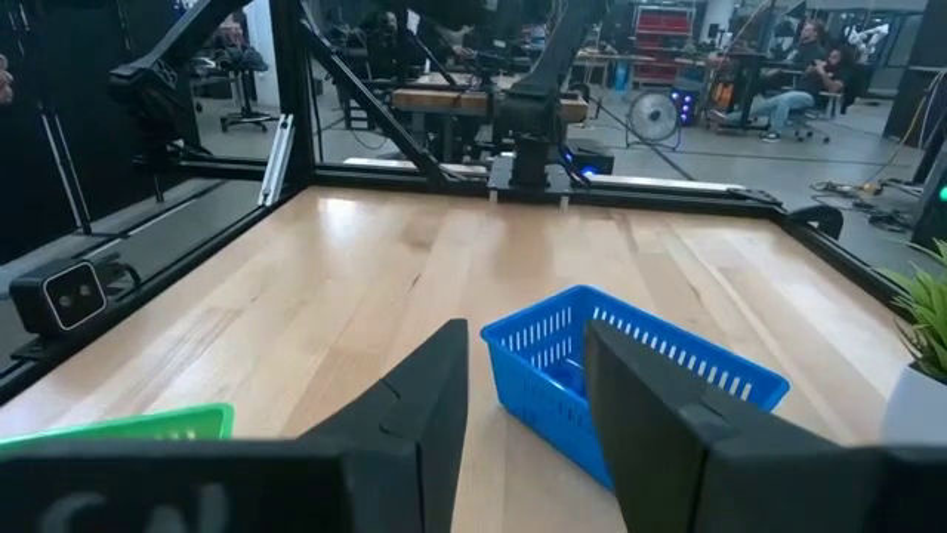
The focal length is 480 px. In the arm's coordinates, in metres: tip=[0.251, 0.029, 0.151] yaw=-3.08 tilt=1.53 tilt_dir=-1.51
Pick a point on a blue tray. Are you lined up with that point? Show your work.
Blue tray: at (551, 410)
Going straight down, the gripper lands: below the image
Offset right in the image ≈ 0.043 m
Offset up in the image ≈ 0.128 m
Image right, in the arm's axes = (cos(yaw), sin(yaw)) = (cos(-3.08), sin(-3.08)) = (-0.998, -0.062)
Image up, in the arm's axes = (-sin(yaw), cos(yaw)) = (0.062, -0.998)
Move = offset right × image right + offset up × image up = 0.043 × (-0.998, -0.062) + 0.128 × (0.062, -0.998) = (-0.035, -0.130) m
New position = tip + move = (0.251, 0.029) + (-0.035, -0.130) = (0.216, -0.101) m
Distance to move = √((-0.035)² + (-0.130)²) = 0.135 m
Lined up (within 0.02 m)? 0.135 ≥ 0.02, so no
